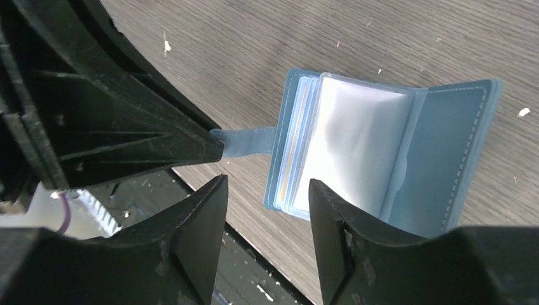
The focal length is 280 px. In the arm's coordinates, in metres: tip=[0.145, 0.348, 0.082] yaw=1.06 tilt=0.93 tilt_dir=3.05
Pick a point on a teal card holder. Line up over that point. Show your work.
Teal card holder: at (381, 159)
Where the gripper would land: (296, 175)
Error right in the image ≈ 0.053 m
Error up in the image ≈ 0.012 m
Image right, in the arm's axes = (cos(yaw), sin(yaw)) = (cos(1.06), sin(1.06)) = (0.489, 0.872)
Image up, in the arm's axes = (-sin(yaw), cos(yaw)) = (-0.872, 0.489)
Move = error right × image right + error up × image up = 0.053 × (0.489, 0.872) + 0.012 × (-0.872, 0.489) = (0.015, 0.052) m
New position = tip + move = (0.145, 0.348) + (0.015, 0.052) = (0.160, 0.400) m
Length of the move = √(0.015² + 0.052²) = 0.054 m
Lined up before moving (within 0.02 m)? 0.054 ≥ 0.02, so no
